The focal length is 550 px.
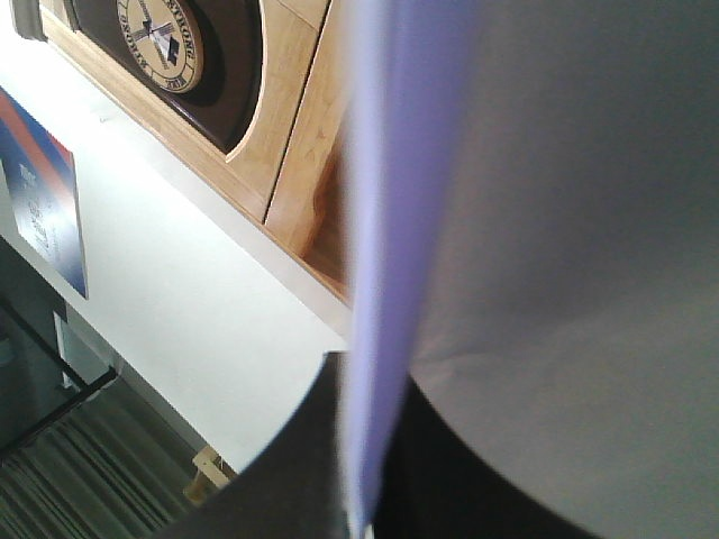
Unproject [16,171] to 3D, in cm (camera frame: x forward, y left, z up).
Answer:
(136.4, 84.4, 20.0)

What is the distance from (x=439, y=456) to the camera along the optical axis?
3.21 inches

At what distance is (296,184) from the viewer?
2.473 ft

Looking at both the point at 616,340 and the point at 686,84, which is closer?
the point at 686,84

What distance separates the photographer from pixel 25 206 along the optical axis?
4.770 feet

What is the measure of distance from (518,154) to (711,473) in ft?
0.818

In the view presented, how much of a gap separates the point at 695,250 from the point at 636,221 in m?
0.034

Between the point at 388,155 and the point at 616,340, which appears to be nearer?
the point at 388,155

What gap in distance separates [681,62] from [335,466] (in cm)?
29.1

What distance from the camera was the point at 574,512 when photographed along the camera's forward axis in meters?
0.456

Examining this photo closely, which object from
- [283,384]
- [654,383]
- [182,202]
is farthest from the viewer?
[283,384]

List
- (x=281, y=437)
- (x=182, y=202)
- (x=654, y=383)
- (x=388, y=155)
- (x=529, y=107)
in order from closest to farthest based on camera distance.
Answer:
(x=281, y=437) → (x=388, y=155) → (x=529, y=107) → (x=654, y=383) → (x=182, y=202)

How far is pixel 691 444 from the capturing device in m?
0.380

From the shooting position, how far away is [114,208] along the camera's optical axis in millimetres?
1138

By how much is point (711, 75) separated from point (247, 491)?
0.302 m

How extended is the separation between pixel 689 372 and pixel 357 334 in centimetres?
35.0

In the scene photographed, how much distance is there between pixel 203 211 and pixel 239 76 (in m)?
0.288

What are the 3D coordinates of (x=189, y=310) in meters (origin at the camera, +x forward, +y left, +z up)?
(1.177, 0.364, -0.123)

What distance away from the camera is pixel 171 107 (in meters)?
0.832

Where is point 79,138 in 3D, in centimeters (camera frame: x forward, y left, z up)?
(106.7, 54.0, 21.9)

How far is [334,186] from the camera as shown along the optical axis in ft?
2.353

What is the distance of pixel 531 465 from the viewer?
0.473 m
